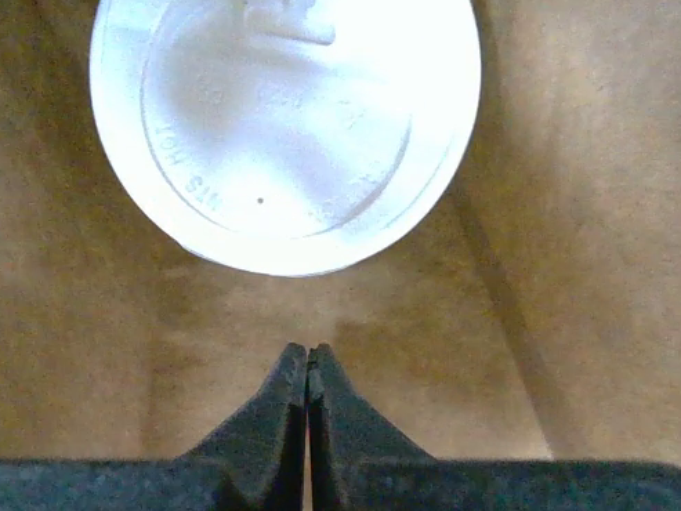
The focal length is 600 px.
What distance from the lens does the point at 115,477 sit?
0.03m

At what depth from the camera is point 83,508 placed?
0.101 ft

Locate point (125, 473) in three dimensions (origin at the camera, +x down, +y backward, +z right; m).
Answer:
(0.012, -0.032, -0.012)

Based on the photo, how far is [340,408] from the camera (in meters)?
0.10

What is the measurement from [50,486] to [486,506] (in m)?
0.02

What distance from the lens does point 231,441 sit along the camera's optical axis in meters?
0.08

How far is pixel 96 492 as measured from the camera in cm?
3.2

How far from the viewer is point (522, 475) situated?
0.03 m

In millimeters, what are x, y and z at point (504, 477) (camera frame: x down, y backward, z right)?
(12, -33, 9)

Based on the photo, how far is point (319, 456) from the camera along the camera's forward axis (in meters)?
0.08

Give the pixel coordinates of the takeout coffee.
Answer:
(283, 107)

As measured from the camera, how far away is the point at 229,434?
3.43 inches
